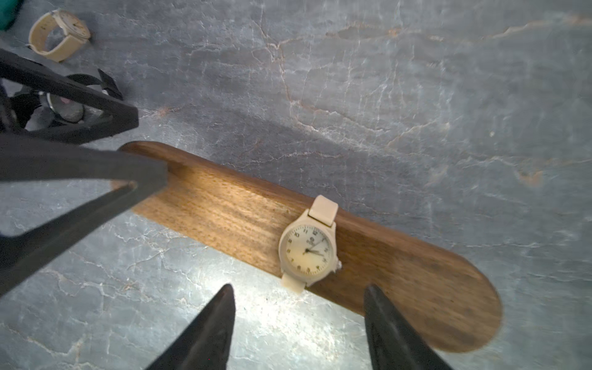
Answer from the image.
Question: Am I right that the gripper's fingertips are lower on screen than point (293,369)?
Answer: no

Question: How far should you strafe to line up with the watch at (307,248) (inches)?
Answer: 0.2 inches to the right

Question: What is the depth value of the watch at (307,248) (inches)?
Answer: 4.5 inches

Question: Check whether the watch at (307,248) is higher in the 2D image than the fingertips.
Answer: yes

